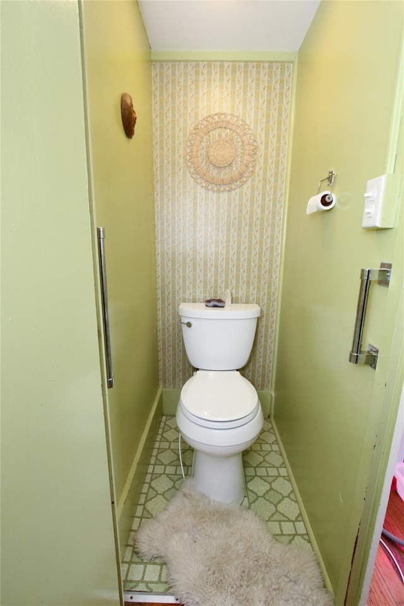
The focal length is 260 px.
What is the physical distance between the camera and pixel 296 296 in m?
1.37

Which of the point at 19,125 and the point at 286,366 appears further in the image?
the point at 286,366

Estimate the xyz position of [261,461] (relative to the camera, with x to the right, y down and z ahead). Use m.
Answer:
(0.33, 0.89, 1.47)

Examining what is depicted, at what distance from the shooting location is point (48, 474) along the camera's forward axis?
18.9 inches

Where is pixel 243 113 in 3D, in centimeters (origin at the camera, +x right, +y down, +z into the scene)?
(23, -106, 147)

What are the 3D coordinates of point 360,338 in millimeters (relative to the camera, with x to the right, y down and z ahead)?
(438, 97, 729)

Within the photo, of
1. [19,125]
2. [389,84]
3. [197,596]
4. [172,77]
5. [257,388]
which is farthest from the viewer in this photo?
[257,388]

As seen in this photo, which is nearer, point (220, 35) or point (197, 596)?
point (197, 596)

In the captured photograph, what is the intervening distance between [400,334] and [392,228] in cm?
25

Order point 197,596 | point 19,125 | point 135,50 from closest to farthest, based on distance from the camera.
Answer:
point 19,125
point 197,596
point 135,50

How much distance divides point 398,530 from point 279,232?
152cm

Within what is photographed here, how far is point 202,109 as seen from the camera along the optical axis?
4.84ft

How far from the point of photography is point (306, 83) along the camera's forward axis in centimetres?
127

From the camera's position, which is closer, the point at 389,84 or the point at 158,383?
the point at 389,84

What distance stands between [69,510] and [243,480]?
3.18 feet

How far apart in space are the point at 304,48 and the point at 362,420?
1.68 metres

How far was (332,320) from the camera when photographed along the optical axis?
939 millimetres

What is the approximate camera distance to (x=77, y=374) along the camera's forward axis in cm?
57

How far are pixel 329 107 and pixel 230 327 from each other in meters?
1.05

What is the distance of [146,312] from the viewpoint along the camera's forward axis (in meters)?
1.44

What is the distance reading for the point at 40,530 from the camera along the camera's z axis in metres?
0.46

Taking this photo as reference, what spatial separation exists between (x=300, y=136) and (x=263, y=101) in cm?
33

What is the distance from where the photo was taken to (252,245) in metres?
1.62
